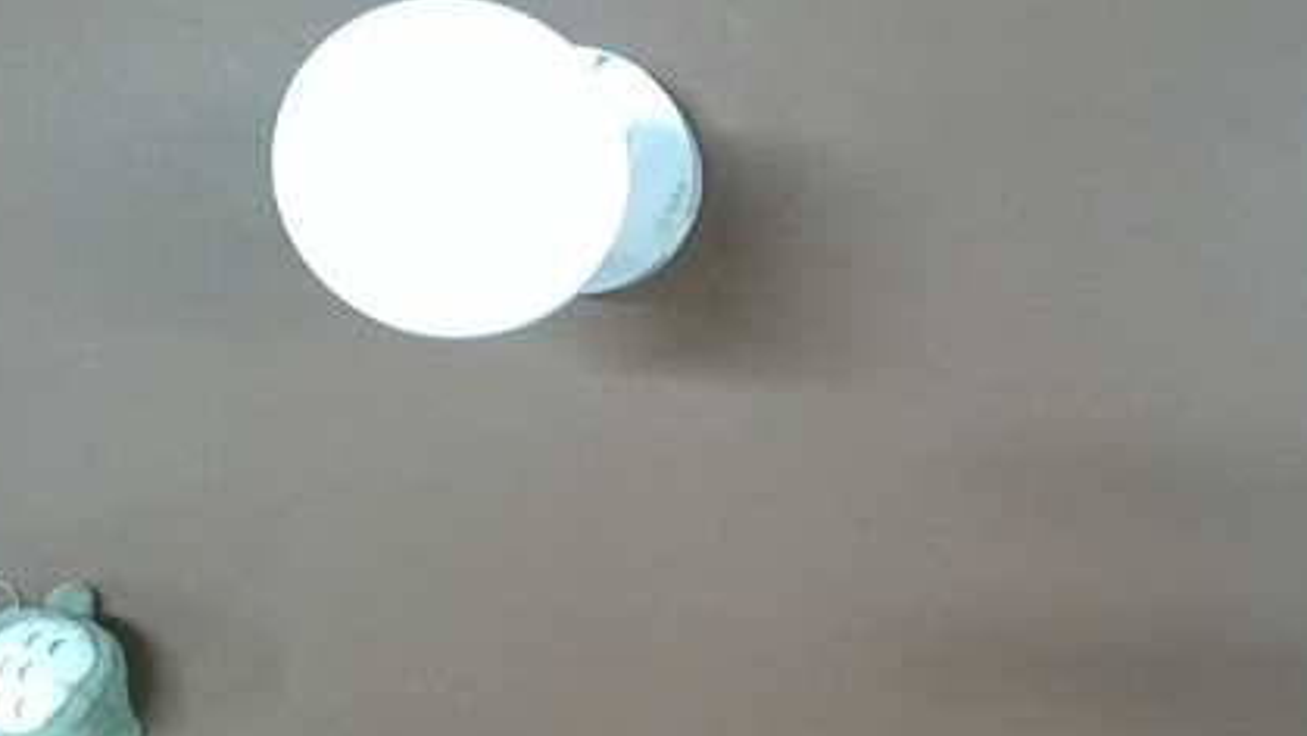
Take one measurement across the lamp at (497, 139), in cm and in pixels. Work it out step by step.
Real size ≈ 11.3 cm
Edge pixels: (410, 331), (547, 30)
Size in the image = sqrt((547 - 410)^2 + (331 - 30)^2) = 331 px
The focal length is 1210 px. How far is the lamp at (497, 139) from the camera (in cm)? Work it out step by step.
Depth = focal length * real size / size in the image = 1210 * 11.3 / 331 = 41.3 cm
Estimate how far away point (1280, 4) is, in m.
0.60
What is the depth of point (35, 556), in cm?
66.1
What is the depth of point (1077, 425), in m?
0.64
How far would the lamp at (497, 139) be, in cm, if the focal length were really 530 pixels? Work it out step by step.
Depth = focal length * real size / size in the image = 530 * 11.3 / 331 = 18.1 cm
